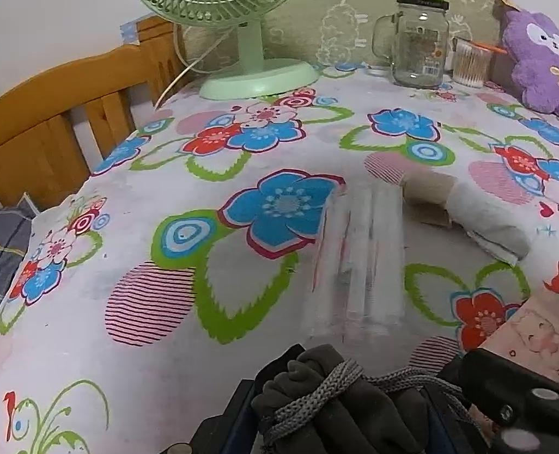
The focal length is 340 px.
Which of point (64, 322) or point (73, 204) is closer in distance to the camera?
point (64, 322)

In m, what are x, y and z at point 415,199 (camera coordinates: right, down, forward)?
(0.081, -0.019, 0.192)

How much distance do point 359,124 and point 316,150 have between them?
71 millimetres

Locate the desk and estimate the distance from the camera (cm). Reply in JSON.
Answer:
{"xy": [159, 368], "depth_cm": 13.8}

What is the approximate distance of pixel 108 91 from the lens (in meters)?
0.56

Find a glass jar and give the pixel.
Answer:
(418, 47)

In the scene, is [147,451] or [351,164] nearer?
[147,451]

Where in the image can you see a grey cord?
[317,395]

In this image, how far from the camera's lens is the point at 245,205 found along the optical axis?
22.3 cm

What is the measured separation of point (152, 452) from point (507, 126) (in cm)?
44.0

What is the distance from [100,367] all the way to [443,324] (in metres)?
0.17

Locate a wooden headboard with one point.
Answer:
[34,139]

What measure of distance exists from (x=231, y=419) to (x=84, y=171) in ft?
2.58

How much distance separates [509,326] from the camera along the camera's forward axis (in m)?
0.12

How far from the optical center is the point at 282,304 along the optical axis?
15.7cm

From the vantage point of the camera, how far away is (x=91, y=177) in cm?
31.1

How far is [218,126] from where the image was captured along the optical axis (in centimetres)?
34.7

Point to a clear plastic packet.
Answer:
[360,270]

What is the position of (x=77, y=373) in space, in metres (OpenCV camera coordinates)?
(-0.110, 0.067, 0.140)

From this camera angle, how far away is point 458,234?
182 millimetres

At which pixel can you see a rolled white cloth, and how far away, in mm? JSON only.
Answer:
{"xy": [480, 215], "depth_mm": 169}

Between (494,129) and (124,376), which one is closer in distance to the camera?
(124,376)

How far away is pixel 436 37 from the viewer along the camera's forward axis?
0.37 metres
